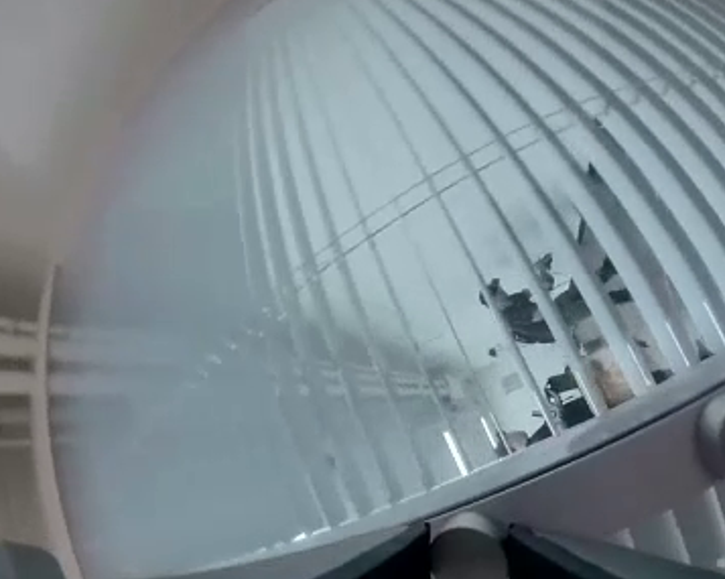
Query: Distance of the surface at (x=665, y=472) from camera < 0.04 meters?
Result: no
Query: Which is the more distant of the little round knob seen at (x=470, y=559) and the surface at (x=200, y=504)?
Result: the surface at (x=200, y=504)
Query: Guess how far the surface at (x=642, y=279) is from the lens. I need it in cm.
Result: 9.6 centimeters
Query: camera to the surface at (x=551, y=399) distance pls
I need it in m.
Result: 0.102 meters
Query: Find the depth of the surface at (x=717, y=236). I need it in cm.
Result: 7.9 centimeters
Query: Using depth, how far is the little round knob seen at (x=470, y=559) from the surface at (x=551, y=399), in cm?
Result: 7.3 centimeters
